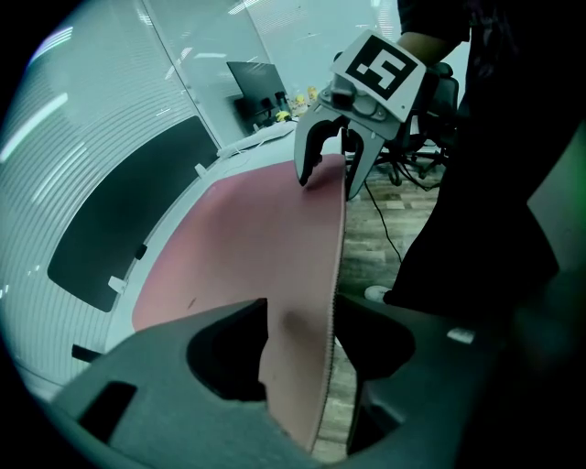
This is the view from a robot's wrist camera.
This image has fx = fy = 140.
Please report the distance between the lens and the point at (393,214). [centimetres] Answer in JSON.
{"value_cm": 103}
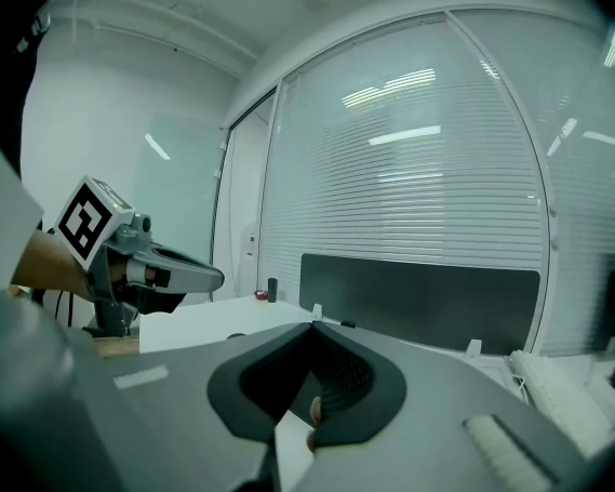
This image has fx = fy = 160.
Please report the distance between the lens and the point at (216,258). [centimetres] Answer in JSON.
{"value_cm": 170}
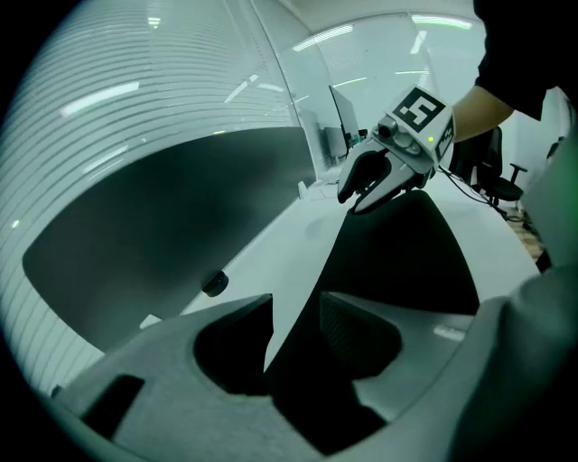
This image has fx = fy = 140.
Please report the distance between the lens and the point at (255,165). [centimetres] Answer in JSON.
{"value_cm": 30}
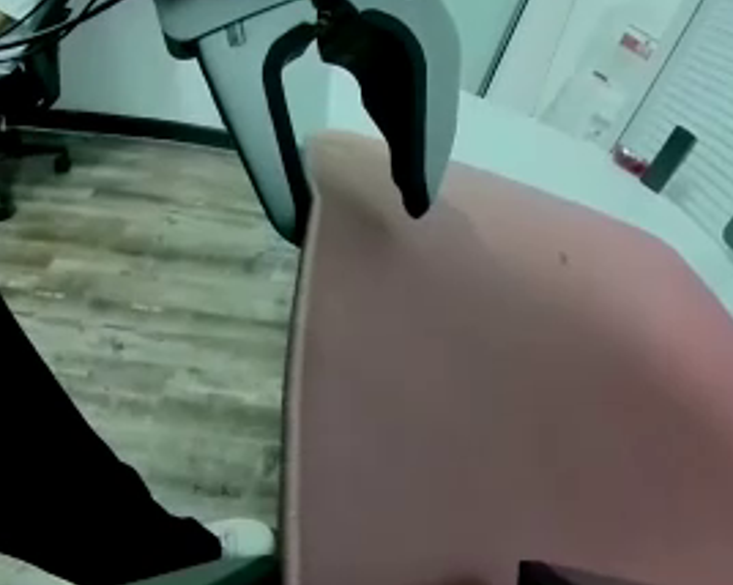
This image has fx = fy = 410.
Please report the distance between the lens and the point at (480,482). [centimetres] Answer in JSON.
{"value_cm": 11}
